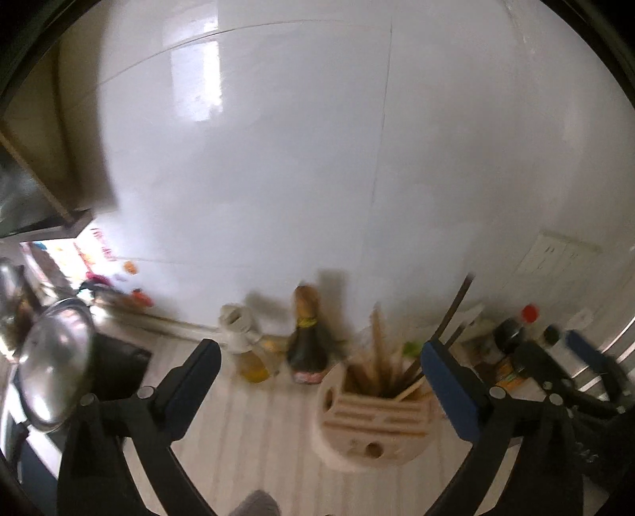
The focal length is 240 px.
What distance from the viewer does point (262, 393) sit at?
0.404 m

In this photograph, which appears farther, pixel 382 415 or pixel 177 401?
pixel 382 415

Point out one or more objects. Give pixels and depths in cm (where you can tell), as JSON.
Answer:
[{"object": "wooden utensil holder", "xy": [368, 428], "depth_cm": 20.6}, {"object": "steel pot lid", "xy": [55, 364]}, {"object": "dark sauce bottle", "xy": [307, 337], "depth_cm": 32.2}, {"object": "pale striped counter", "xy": [254, 432], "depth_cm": 34.7}, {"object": "white tiled wall", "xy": [301, 167], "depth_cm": 22.6}, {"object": "pale oil bottle", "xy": [244, 341], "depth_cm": 32.3}]

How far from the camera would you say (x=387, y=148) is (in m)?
0.205

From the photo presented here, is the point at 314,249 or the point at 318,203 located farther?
the point at 314,249

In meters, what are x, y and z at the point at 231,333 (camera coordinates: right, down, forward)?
(-0.124, 0.086, 0.314)

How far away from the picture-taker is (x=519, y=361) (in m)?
0.273

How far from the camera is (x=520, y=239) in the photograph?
0.251m

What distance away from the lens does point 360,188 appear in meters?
0.237

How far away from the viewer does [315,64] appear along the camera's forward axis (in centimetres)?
15.2

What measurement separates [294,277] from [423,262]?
17.4cm

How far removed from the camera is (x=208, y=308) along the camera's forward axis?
40.3cm

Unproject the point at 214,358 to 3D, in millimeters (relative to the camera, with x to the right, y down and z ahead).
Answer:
(-50, 41, 102)

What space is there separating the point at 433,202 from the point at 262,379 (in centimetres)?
40.1

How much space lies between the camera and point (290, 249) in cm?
29.9

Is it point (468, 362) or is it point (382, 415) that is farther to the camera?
point (468, 362)

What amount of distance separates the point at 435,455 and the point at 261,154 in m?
0.530

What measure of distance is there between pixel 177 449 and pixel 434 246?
1.769ft
